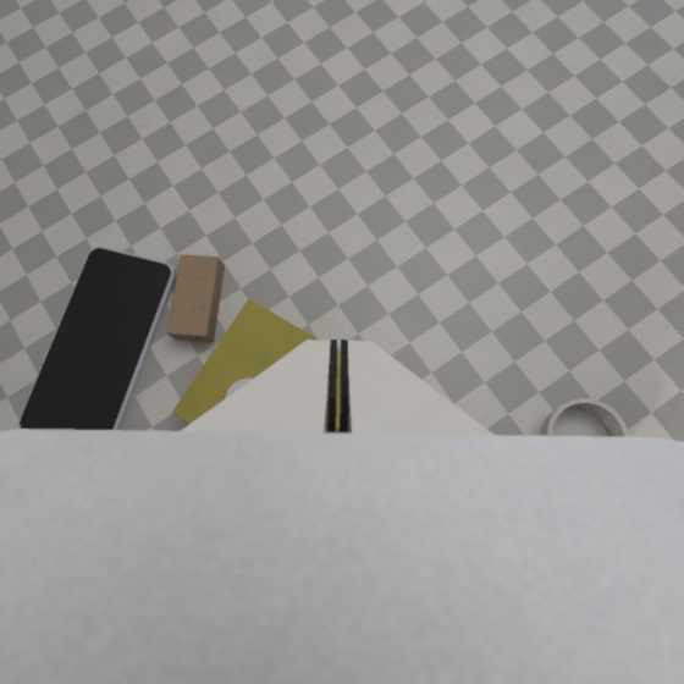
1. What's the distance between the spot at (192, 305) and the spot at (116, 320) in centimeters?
6.2
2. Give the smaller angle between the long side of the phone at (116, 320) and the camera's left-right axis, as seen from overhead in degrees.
74
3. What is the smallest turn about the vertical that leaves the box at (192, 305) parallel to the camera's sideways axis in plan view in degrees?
85
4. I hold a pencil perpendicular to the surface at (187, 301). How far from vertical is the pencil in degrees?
0
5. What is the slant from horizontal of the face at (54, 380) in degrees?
0
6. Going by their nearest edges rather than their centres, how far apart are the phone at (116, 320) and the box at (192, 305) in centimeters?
0.7
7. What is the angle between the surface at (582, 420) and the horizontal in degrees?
0
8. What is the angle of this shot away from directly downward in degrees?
15
